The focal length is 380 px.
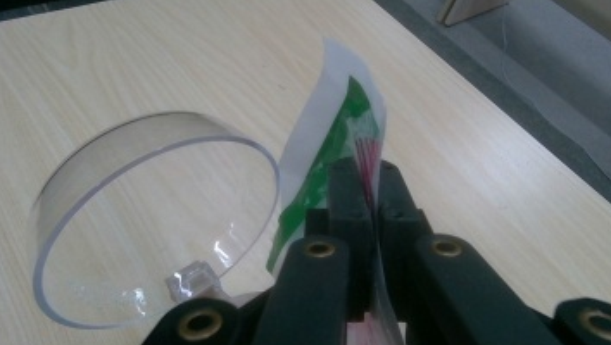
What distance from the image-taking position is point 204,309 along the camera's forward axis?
0.202 feet

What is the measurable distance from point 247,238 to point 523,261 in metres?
0.263

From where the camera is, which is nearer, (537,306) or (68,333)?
(68,333)

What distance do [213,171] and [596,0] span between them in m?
1.468

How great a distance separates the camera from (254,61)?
1.258ft

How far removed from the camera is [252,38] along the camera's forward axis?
1.316 ft

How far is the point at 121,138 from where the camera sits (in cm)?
10.1

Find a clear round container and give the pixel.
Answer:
[157, 214]

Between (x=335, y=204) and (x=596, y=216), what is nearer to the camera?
(x=335, y=204)

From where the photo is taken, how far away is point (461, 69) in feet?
4.862

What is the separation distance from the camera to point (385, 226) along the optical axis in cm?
8.1

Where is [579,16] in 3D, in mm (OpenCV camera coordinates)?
(953, -544, 1239)

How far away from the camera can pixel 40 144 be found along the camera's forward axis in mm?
292

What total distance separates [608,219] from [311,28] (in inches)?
14.46

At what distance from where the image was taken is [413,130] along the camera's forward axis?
0.369 m

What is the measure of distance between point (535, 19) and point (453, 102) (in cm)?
185.8

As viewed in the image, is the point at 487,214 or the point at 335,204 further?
the point at 487,214

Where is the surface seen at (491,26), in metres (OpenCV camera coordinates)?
(0.869, -0.683, 1.691)
